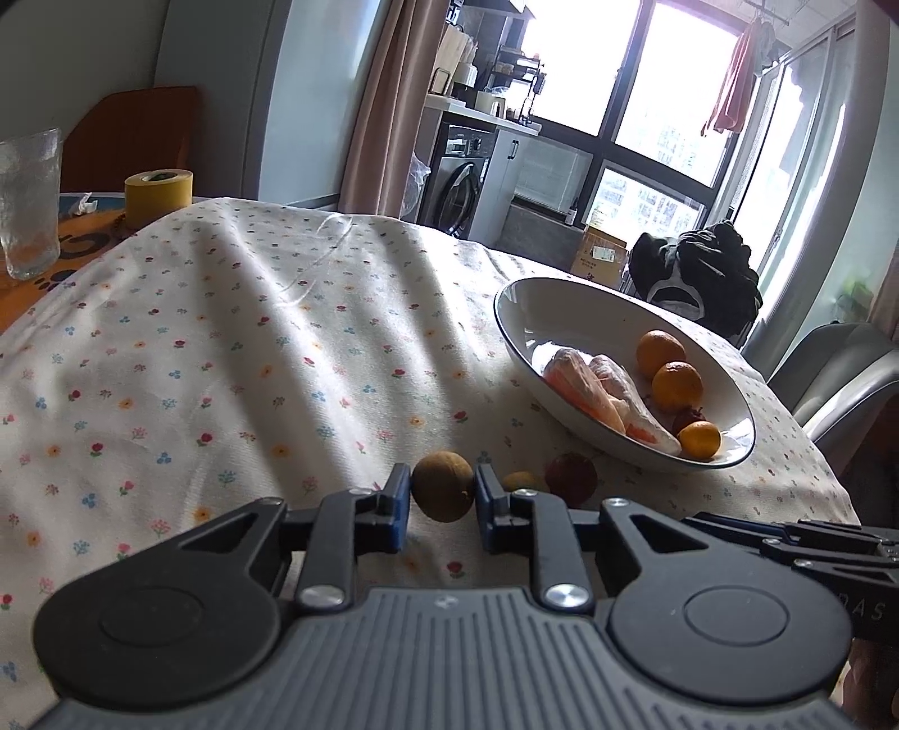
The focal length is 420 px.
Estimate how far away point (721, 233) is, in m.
1.015
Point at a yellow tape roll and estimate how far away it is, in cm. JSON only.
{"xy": [154, 194], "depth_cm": 31.9}
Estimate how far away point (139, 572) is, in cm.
5.4
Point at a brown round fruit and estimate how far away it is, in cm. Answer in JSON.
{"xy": [441, 477], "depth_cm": 13.6}
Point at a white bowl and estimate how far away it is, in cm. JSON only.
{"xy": [541, 315], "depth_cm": 31.3}
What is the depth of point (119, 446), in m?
0.147
